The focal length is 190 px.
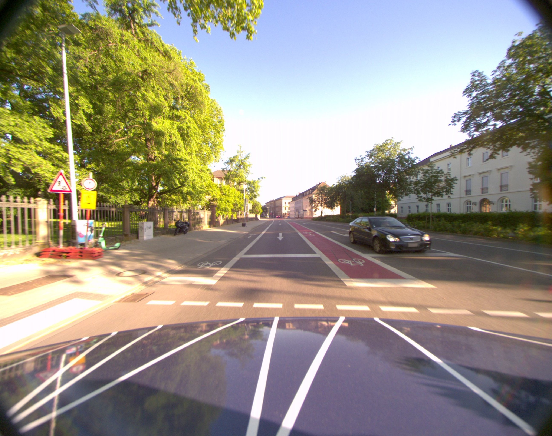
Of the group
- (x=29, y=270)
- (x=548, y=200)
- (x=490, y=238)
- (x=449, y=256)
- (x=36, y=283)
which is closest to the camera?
(x=36, y=283)

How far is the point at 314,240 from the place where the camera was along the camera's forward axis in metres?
12.5

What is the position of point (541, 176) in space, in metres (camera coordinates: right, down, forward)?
(19.55, -3.24, 14.31)

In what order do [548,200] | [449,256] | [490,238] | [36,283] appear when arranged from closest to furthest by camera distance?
[36,283], [449,256], [490,238], [548,200]

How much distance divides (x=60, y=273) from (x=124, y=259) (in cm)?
189

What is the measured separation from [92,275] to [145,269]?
1.28 meters

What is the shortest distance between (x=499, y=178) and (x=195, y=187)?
144 ft

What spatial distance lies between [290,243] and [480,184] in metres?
40.7

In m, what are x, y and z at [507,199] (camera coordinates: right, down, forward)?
(34.84, -3.15, 29.27)

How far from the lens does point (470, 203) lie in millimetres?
35287

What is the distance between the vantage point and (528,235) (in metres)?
10.3

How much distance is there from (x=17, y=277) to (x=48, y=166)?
4289mm

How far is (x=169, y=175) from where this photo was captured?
1310cm

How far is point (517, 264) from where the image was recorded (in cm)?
608

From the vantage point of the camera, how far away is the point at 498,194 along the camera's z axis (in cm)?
3018

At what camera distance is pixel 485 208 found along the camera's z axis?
33.6 meters

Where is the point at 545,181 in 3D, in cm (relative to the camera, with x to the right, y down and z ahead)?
(2094, -305, 1515)

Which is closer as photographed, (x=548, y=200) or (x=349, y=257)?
(x=349, y=257)

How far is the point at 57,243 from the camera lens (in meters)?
7.53

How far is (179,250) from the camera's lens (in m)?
9.53

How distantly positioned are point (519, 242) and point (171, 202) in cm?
2837
